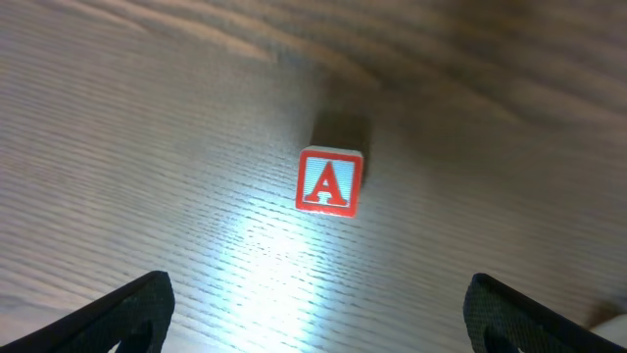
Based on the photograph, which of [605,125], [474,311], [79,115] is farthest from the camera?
[79,115]

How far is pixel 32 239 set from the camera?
0.207 meters

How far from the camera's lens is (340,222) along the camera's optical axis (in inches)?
7.29

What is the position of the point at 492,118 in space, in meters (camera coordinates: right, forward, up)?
(0.094, 0.169, 0.032)

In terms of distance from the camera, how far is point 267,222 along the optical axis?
0.189 meters

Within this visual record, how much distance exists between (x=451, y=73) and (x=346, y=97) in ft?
0.185

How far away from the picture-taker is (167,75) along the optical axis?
0.597 ft

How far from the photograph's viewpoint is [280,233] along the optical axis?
19.0 cm

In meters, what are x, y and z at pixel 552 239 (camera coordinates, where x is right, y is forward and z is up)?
(0.131, 0.175, -0.035)

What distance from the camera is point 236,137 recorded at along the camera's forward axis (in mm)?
183

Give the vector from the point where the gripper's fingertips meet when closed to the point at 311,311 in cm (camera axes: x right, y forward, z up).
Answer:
(-0.2, 10.0, -4.9)

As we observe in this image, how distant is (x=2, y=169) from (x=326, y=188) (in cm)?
21.2

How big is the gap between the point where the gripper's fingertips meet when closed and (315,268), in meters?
0.098

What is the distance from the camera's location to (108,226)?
7.87 inches

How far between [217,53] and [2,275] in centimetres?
21.0

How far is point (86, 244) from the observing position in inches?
8.01

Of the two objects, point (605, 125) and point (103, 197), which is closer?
point (605, 125)

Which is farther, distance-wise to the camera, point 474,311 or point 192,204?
point 192,204

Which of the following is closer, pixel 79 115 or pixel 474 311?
pixel 474 311

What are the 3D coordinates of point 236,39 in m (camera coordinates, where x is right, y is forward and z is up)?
(-0.044, 0.175, 0.076)

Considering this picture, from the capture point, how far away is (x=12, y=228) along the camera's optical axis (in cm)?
20.7

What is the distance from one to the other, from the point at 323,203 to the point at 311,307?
8.0cm

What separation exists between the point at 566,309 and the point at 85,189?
0.296 meters

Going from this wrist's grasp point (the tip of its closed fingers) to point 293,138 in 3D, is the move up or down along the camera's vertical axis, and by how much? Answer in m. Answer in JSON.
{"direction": "up", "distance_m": 0.055}

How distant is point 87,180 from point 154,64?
0.085 m

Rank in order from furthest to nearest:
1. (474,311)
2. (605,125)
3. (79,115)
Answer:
(79,115) > (605,125) > (474,311)

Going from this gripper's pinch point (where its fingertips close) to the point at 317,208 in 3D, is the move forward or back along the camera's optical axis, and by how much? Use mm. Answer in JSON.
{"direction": "forward", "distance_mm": 58}
